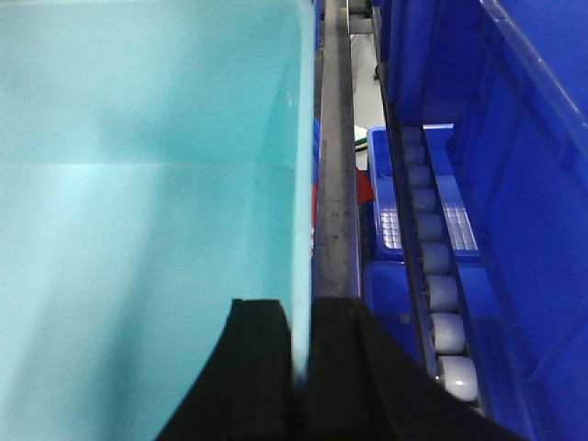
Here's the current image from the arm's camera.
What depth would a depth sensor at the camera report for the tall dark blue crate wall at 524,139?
31.9 cm.
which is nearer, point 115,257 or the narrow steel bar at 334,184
Point 115,257.
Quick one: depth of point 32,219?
23.6 cm.
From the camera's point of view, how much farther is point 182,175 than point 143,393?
3.7 cm.
